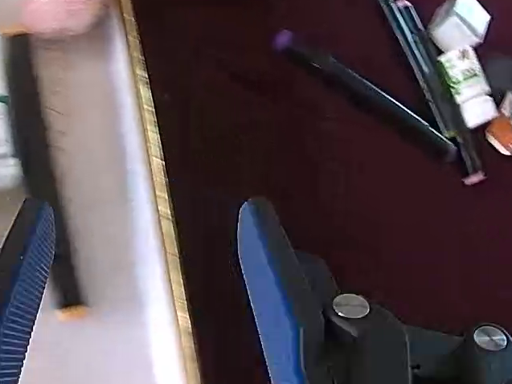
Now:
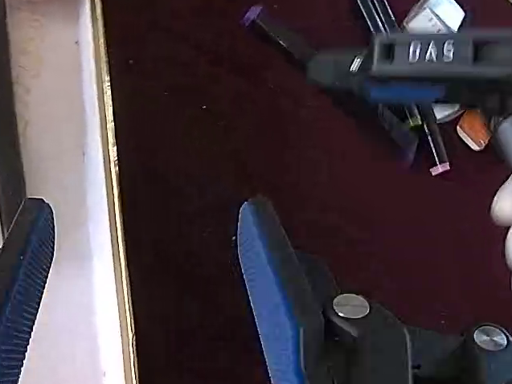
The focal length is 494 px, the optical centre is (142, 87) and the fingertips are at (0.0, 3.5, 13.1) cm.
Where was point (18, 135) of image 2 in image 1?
[56, 184]
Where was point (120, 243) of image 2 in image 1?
[177, 292]
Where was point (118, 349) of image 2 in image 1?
out of view
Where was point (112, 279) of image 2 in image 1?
[172, 331]
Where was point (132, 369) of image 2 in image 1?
out of view
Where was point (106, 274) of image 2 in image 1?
[163, 322]
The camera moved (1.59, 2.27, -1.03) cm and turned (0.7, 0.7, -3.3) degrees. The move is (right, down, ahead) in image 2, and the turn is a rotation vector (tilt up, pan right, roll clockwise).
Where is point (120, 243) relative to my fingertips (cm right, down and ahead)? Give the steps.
Same point in image 1: (177, 292)
Lens distortion: too large to triangulate
Depth by eye: about 18.5 cm
Right of the camera: about -0.9 cm
Down from the camera: about 6.1 cm
Offset = (right, down, depth) - fingertips = (-0.9, 6.1, 18.5) - (0.0, 3.5, 13.1) = (-0.9, 2.6, 5.4) cm
If I closed now, would that point be between the fingertips? no
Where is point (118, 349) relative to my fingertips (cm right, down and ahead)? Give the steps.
Same point in image 1: out of view, so can't triangulate
Depth by eye: about 17.0 cm
Right of the camera: about -0.9 cm
Down from the camera: about 10.0 cm
Offset = (right, down, depth) - fingertips = (-0.9, 10.0, 17.0) - (0.0, 3.5, 13.1) = (-0.9, 6.5, 3.9) cm
If I closed now, would that point be between the fingertips? no
